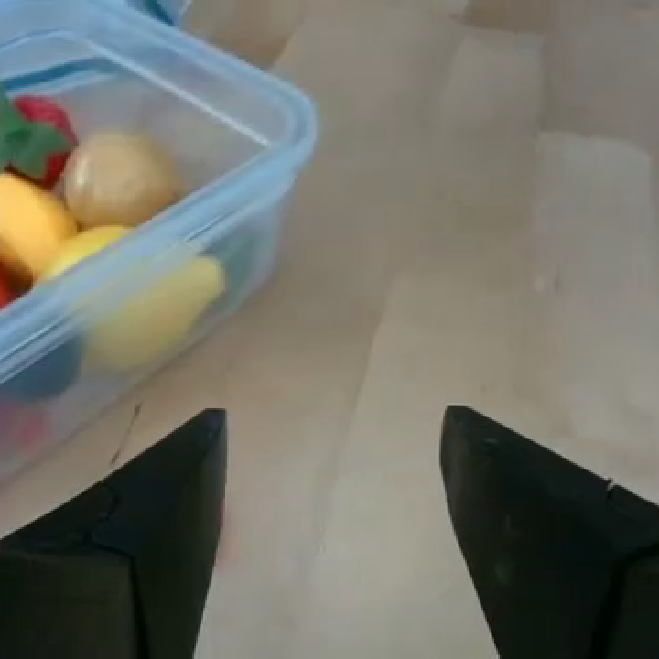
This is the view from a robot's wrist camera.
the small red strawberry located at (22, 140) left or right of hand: left
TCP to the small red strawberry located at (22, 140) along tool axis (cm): 12.2
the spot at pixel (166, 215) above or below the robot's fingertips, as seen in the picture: above
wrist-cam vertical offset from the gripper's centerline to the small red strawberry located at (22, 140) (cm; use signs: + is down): -4.9
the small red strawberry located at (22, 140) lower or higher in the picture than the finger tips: higher
